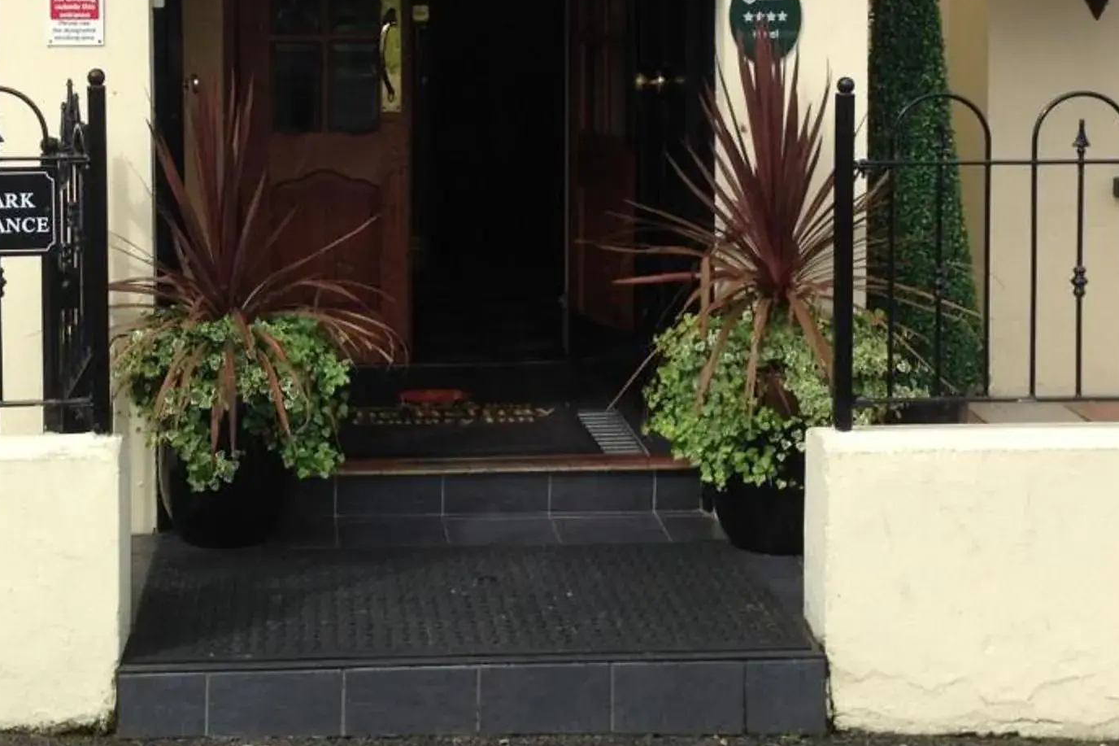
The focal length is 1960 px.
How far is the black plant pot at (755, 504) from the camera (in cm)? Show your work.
Endpoints: (794, 453), (794, 557)
Real size ≈ 29.3 cm
Apparent size = 557 - 453 = 104 px
Depth = focal length × real size / apparent size = 1960 × 29.3 / 104 = 552.2 cm
